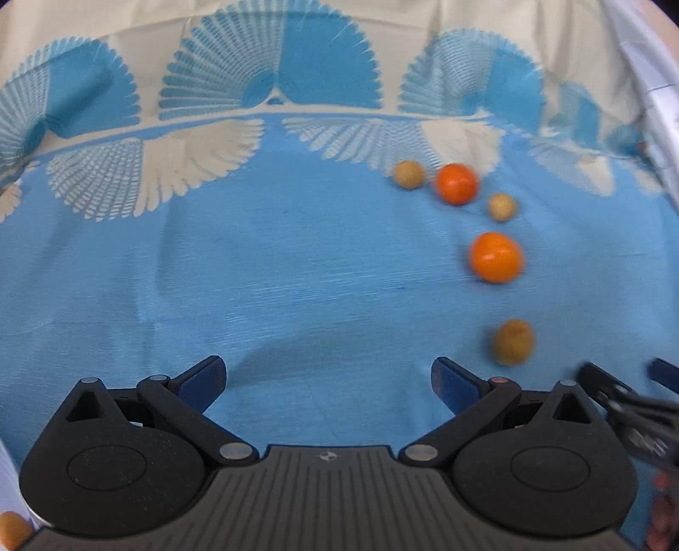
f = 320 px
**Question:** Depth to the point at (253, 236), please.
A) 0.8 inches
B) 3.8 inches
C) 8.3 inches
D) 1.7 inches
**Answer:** C

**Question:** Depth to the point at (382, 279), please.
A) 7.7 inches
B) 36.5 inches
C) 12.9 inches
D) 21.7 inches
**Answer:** A

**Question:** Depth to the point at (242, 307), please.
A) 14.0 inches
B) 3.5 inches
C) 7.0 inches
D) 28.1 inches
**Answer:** C

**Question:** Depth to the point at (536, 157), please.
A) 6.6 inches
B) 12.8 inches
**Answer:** B

